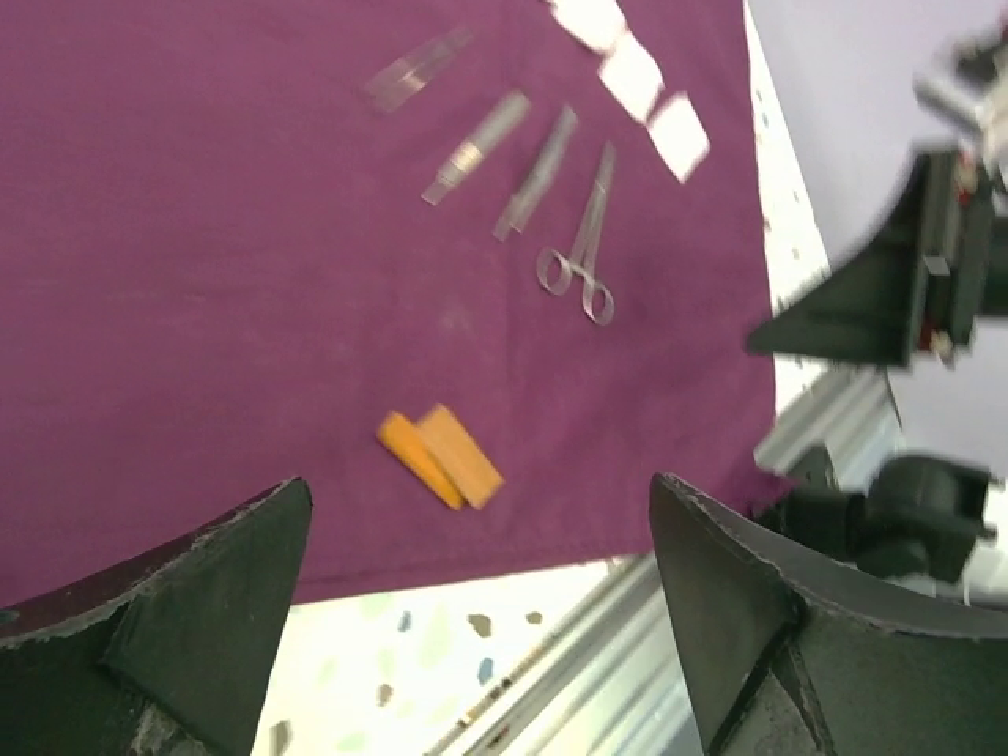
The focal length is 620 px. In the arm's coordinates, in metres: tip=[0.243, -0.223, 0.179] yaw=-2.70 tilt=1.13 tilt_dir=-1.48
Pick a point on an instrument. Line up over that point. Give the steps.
Instrument: at (418, 66)
Spot straight below the gripper: (275, 487)
Offset right in the image ~ 0.065 m
Offset up in the image ~ 0.243 m
Image right, in the arm's axes = (cos(yaw), sin(yaw)) = (cos(-2.70), sin(-2.70)) = (-0.904, -0.427)
Image up, in the arm's axes = (-sin(yaw), cos(yaw)) = (0.427, -0.904)
Move = offset right * image right + offset up * image up = 0.065 * (-0.904, -0.427) + 0.243 * (0.427, -0.904) = (0.045, -0.247) m
Target = tip + move = (0.243, -0.223) + (0.045, -0.247) = (0.288, -0.470) m
Distance to move = sqrt(0.045**2 + (-0.247)**2) = 0.251 m
Lined up before the move (within 0.02 m)? 0.251 >= 0.02, so no
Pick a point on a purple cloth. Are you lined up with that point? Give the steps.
Purple cloth: at (232, 279)
Spot straight below the gripper: (275, 487)
Offset right in the image ~ -0.026 m
Offset up in the image ~ 0.093 m
Image right, in the arm's axes = (cos(yaw), sin(yaw)) = (cos(-2.70), sin(-2.70)) = (-0.904, -0.427)
Image up, in the arm's axes = (-sin(yaw), cos(yaw)) = (0.427, -0.904)
Move = offset right * image right + offset up * image up = -0.026 * (-0.904, -0.427) + 0.093 * (0.427, -0.904) = (0.063, -0.073) m
Target = tip + move = (0.243, -0.223) + (0.063, -0.073) = (0.306, -0.296) m
Distance to move = sqrt(0.063**2 + (-0.073)**2) = 0.096 m
Lined up (within 0.02 m)? 0.096 >= 0.02, so no
